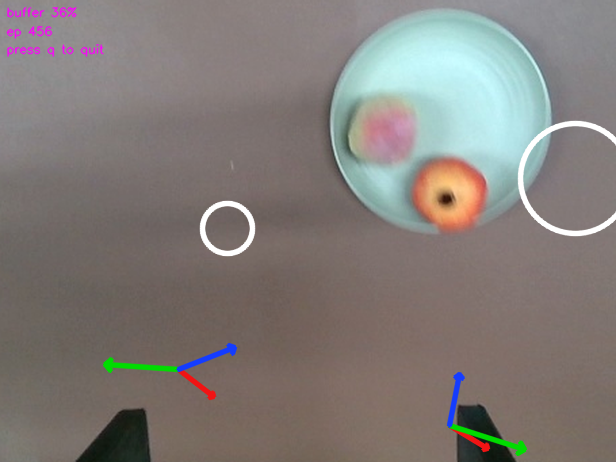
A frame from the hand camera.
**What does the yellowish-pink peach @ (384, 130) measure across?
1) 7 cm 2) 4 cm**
1

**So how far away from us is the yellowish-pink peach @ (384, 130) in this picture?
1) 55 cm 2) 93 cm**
1

